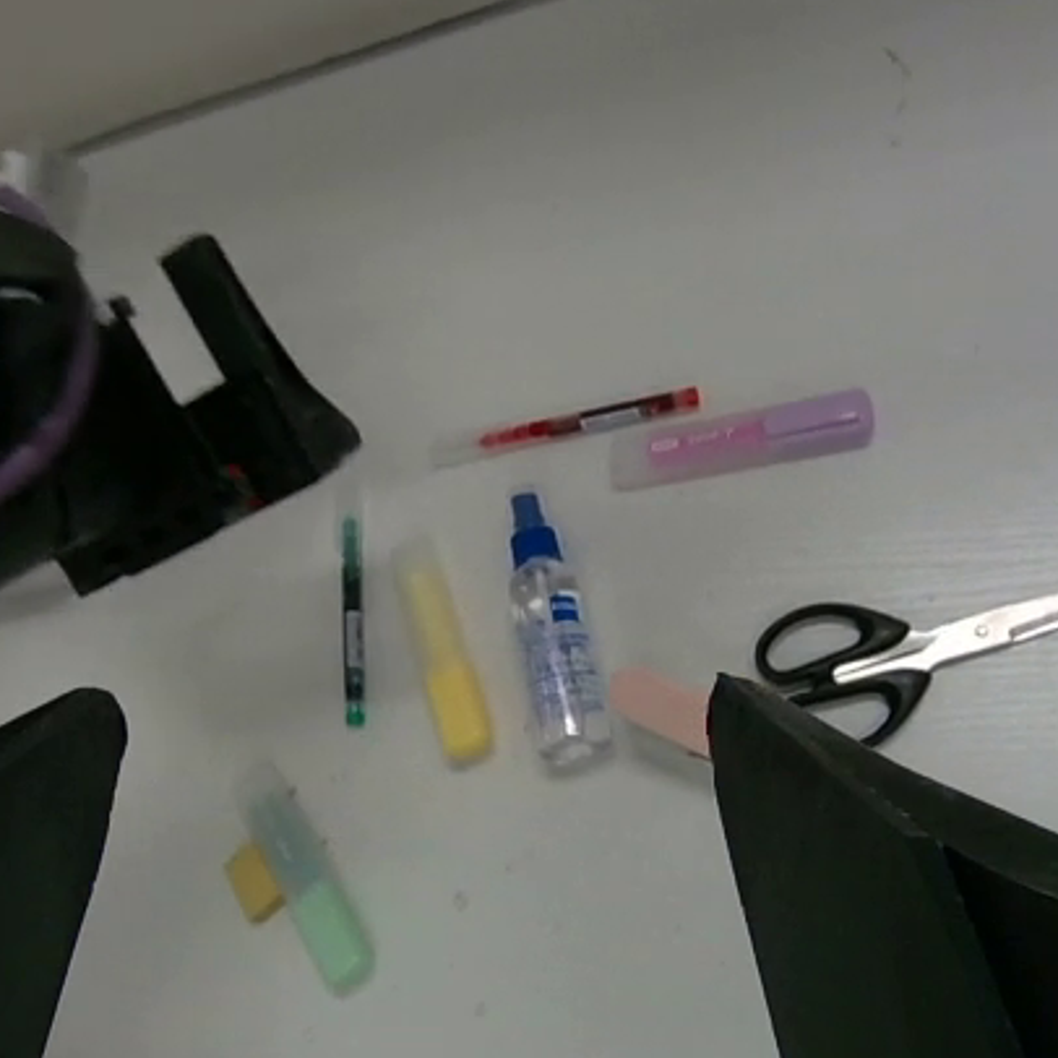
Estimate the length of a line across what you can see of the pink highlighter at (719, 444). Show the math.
True size ≈ 11.8 cm
Edges: (612, 464), (870, 416)
Apparent size = √((870 - 612)² + (464 - 416)²) = 262 px
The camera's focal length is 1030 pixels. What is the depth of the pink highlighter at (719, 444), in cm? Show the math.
Depth = focal length × true size / apparent size = 1030 × 11.8 / 262 = 46.4 cm
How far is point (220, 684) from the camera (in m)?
0.561
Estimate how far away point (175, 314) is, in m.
0.681
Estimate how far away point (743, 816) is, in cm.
13.2
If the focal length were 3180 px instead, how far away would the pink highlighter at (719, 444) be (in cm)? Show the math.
Depth = focal length × true size / apparent size = 3180 × 11.8 / 262 = 143.2 cm
